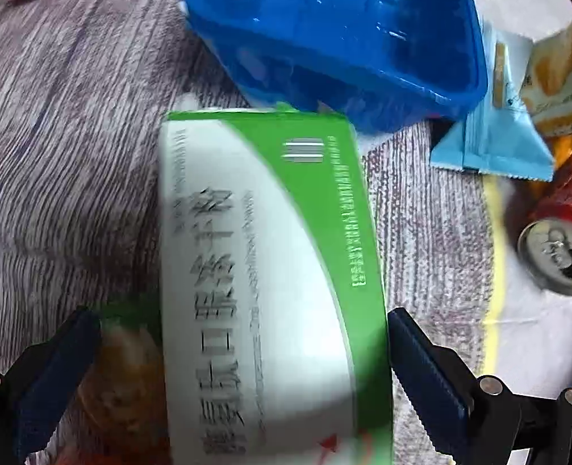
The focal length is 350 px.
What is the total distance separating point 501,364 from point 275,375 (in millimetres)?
132

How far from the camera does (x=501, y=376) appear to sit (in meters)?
0.148

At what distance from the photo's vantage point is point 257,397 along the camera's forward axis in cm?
9.2

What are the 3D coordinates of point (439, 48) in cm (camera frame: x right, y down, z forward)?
(8.3, -9.2, 15.0)

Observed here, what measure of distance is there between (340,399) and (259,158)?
7.9 centimetres

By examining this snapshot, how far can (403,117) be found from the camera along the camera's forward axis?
0.428 ft

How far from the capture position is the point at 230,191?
0.105m

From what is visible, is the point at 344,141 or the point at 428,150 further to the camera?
the point at 428,150

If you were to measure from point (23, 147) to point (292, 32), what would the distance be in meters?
0.155

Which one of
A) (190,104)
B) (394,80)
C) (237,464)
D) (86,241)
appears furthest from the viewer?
(190,104)

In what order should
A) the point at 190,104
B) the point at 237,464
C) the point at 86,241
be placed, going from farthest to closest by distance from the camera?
the point at 190,104
the point at 86,241
the point at 237,464

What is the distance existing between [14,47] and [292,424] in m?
0.245

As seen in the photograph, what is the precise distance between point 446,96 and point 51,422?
157 millimetres

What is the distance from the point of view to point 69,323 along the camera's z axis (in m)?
0.084

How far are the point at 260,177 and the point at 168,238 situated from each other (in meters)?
0.034

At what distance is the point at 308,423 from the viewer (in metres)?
0.092

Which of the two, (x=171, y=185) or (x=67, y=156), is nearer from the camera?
(x=171, y=185)

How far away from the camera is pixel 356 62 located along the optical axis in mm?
106

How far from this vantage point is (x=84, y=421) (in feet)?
0.373

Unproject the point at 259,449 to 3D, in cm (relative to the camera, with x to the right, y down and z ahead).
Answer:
(-0.6, 6.4, 8.8)

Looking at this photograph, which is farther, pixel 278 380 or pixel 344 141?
pixel 344 141

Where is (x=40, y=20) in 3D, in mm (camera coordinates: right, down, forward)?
(-151, -135, 150)

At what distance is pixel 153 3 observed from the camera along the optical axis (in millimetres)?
162
